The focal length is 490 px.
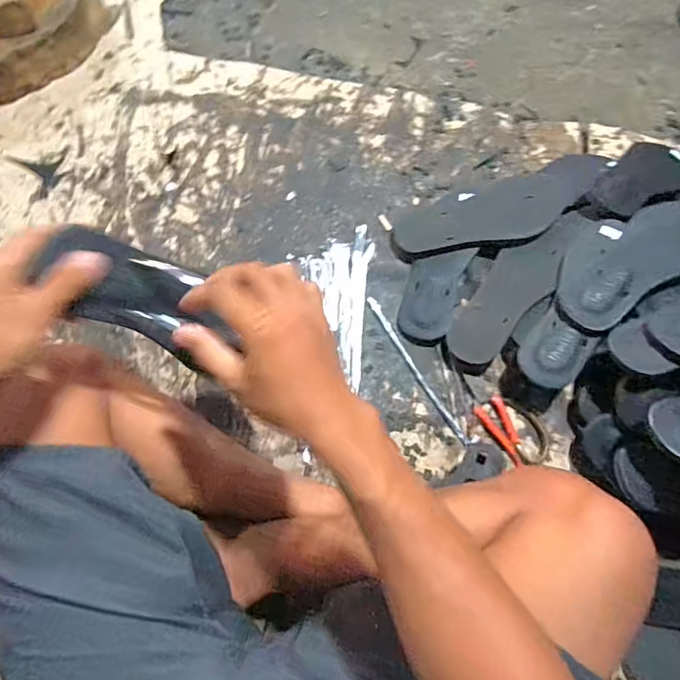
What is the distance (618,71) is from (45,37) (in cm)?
92.7

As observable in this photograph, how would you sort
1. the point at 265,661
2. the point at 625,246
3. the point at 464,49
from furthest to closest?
the point at 464,49 > the point at 625,246 > the point at 265,661

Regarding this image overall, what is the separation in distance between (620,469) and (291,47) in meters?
0.809

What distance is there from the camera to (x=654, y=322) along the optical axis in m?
0.588

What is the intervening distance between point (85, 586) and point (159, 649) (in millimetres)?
87

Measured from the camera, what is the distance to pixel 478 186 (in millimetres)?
723

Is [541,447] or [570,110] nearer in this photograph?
[541,447]

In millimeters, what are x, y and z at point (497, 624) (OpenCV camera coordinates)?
(91, 163, 311)

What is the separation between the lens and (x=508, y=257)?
2.240 feet

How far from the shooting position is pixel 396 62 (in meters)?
0.823

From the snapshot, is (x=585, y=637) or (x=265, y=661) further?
(x=265, y=661)

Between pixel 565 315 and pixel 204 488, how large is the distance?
47.5cm

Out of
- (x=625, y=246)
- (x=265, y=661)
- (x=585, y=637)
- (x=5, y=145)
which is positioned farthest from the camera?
(x=5, y=145)

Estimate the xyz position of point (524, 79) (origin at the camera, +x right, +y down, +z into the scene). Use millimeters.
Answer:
(323, -458, 828)

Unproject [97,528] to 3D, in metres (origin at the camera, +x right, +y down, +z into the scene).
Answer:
(-0.220, 0.167, 0.455)

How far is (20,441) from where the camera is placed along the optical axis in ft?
1.401

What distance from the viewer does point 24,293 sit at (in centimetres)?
33.4

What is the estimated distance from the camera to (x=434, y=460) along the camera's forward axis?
0.663 meters

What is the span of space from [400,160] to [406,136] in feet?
0.152

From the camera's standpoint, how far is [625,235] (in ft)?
2.095

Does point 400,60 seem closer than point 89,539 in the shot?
No

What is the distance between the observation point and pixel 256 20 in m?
0.830

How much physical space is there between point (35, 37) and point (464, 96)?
0.703 meters
